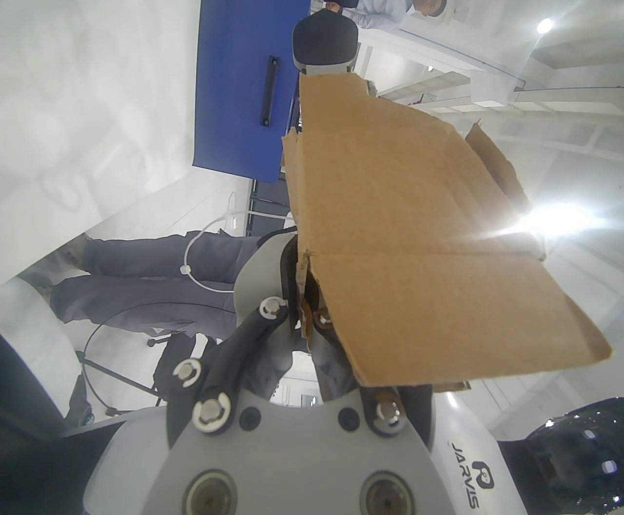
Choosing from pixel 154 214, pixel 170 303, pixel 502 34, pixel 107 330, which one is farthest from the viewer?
pixel 502 34

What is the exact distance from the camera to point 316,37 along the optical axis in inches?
7.72

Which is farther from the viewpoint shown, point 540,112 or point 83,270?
point 540,112

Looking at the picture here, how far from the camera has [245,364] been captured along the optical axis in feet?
0.255

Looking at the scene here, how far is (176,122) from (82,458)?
2.044 feet

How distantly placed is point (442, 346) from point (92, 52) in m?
0.376

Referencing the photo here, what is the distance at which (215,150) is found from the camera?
0.538 m

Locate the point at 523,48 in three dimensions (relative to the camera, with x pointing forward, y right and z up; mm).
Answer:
(3633, 3942, 3732)

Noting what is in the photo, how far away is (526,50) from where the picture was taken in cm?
361.9

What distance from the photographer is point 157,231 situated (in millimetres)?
1612

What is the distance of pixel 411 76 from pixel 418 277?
25.288ft

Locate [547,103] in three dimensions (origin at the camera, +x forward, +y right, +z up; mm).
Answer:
(3559, 4183, 2630)

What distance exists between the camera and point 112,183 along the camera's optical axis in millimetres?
291

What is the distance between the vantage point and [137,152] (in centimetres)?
32.6

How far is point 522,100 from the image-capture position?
3816 mm

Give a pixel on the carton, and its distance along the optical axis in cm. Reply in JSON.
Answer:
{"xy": [399, 234], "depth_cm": 9.0}

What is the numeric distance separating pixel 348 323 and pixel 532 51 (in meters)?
6.481

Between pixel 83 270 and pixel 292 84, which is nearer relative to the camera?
pixel 292 84
